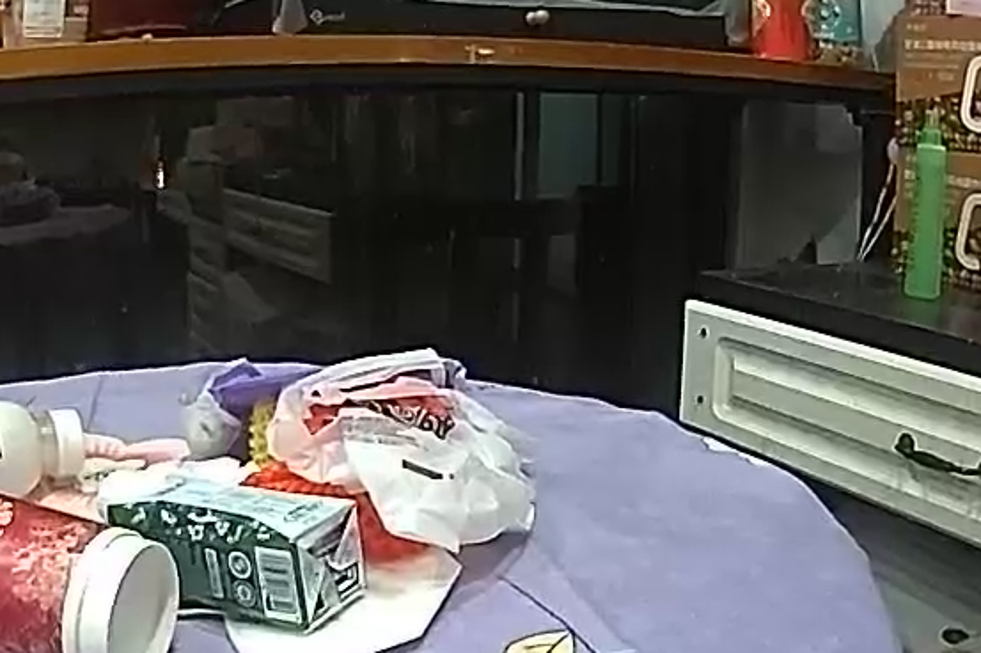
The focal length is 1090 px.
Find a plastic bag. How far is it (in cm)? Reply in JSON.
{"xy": [387, 432], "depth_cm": 48.7}
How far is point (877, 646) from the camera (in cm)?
43.6
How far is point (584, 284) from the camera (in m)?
1.911
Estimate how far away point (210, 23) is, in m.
1.162
